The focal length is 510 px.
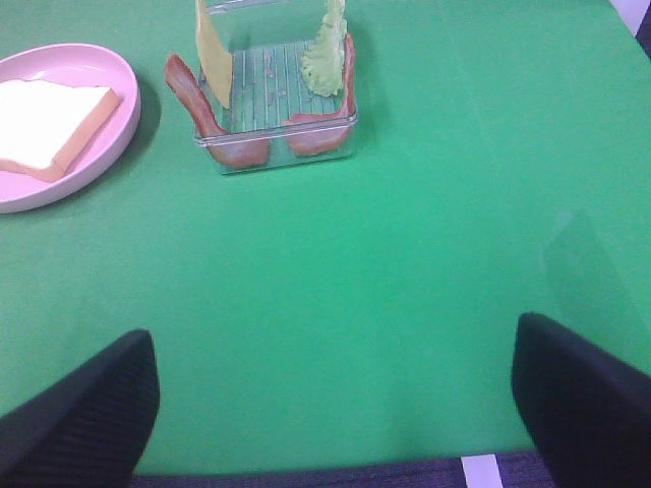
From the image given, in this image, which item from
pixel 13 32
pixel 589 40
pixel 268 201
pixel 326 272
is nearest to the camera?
pixel 326 272

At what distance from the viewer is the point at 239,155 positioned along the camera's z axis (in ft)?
1.38

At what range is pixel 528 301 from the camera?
13.57 inches

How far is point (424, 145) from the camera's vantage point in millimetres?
433

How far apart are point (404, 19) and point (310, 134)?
8.25 inches

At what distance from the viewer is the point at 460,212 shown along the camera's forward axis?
0.39 metres

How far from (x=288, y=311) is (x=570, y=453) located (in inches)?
10.79

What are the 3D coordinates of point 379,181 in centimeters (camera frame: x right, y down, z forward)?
(4.5, -3.6, 41.7)

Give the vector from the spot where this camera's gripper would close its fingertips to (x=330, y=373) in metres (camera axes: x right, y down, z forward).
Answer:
(0.003, 0.066, 0.212)

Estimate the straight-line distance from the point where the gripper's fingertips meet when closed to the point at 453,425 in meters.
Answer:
0.22

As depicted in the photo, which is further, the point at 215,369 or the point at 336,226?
the point at 336,226

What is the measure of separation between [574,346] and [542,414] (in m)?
0.02

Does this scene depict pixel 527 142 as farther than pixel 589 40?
No

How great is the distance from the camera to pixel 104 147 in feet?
1.52

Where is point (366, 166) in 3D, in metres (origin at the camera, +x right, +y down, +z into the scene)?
(0.035, -0.050, 0.428)

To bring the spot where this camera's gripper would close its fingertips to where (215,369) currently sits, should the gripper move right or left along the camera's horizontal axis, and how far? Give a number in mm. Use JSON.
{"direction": "left", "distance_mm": 75}

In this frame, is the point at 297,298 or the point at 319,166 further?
the point at 319,166

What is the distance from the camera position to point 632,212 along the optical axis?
37.3 centimetres

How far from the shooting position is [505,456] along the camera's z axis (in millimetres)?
297

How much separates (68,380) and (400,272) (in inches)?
11.53

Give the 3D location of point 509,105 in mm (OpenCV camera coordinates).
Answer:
(161, -105, 448)

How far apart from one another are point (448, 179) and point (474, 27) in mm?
197

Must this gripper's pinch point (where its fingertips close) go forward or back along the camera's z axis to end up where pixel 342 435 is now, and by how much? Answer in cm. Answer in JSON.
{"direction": "forward", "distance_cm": 19.1}

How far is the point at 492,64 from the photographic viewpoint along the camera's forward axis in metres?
0.48

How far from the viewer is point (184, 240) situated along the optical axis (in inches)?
15.98

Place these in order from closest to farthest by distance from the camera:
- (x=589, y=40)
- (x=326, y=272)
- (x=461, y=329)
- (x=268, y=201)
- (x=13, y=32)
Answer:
(x=461, y=329)
(x=326, y=272)
(x=268, y=201)
(x=589, y=40)
(x=13, y=32)

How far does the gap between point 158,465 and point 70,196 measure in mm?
247
